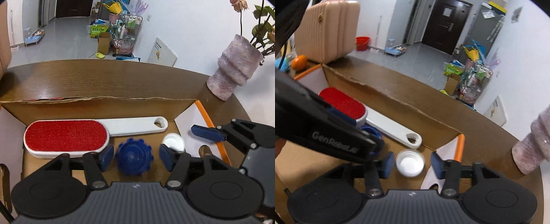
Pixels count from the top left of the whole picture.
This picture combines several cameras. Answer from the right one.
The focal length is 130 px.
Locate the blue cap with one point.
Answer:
[373, 133]

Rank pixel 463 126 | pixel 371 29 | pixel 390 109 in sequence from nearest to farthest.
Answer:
1. pixel 390 109
2. pixel 463 126
3. pixel 371 29

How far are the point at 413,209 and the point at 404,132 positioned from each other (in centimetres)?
17.0

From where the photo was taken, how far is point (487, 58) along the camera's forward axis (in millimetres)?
1876

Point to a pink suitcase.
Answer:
[326,29]

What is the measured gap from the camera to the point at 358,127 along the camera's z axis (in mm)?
203

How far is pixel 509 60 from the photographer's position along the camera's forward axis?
977 mm

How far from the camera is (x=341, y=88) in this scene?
0.230 meters

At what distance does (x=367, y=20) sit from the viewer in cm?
194.4

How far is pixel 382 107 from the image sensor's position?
214 millimetres

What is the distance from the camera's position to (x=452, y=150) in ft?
0.571

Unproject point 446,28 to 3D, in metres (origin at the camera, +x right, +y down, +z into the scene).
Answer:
(1.087, -3.139, 3.232)

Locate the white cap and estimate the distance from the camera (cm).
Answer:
(410, 163), 18.6 cm

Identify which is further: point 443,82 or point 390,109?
point 443,82

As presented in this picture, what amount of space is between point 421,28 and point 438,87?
9.195 feet

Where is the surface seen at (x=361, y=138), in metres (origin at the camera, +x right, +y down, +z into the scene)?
(-0.038, 0.010, 0.088)

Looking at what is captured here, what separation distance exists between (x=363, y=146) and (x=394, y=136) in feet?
0.379

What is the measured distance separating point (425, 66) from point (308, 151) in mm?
2660

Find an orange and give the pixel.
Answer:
(300, 62)

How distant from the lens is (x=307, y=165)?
0.145m

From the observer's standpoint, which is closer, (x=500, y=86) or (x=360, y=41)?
(x=500, y=86)
